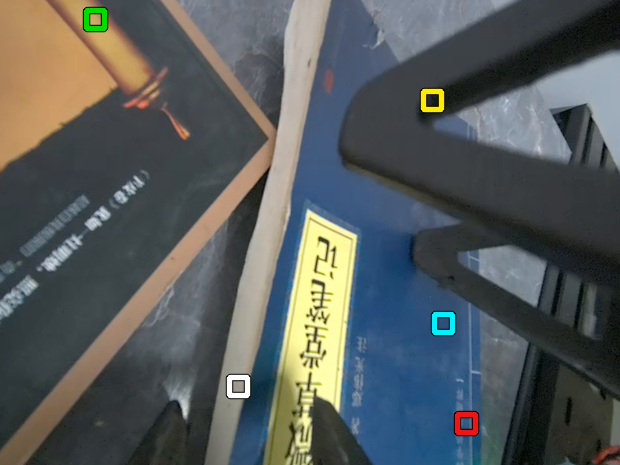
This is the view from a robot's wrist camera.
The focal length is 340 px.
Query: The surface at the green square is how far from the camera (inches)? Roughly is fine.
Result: It's roughly 3 inches from the lens.
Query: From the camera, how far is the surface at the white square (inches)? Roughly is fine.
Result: It's roughly 4 inches from the lens.
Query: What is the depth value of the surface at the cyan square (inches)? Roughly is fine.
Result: About 6 inches.
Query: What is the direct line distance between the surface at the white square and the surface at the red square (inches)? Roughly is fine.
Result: About 5 inches, straight-line.
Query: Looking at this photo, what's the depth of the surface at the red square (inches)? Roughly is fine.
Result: Estimated at 6 inches.
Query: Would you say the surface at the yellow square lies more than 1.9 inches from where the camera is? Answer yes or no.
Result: yes
